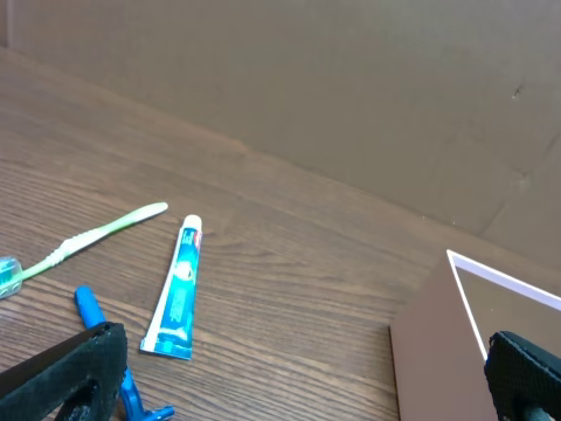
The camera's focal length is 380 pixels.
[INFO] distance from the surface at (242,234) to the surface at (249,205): 6.0 centimeters
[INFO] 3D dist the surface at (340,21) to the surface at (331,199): 24.2 centimeters
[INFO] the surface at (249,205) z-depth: 46.0 centimeters
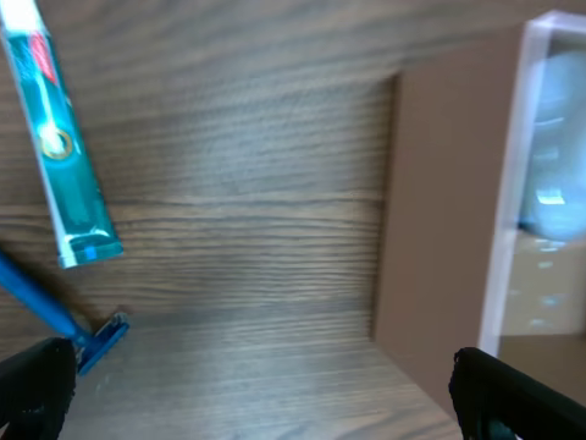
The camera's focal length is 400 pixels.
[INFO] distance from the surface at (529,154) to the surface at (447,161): 4.1 centimeters
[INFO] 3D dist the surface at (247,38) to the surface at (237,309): 16.7 centimeters
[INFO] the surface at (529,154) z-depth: 17.4 centimeters
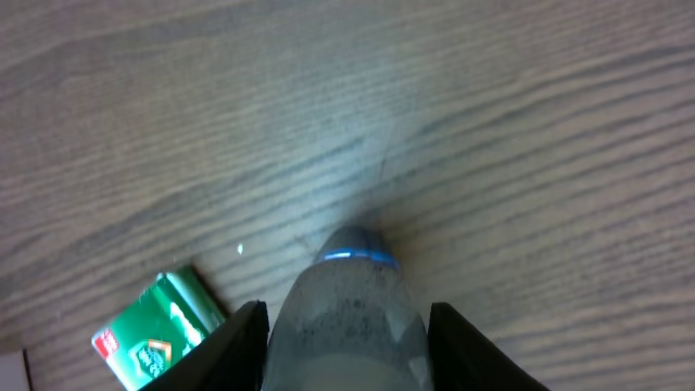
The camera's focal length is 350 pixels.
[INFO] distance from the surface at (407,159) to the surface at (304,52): 8.1 centimeters
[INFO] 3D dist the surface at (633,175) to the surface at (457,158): 9.2 centimeters
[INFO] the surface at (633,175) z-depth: 18.3 centimeters
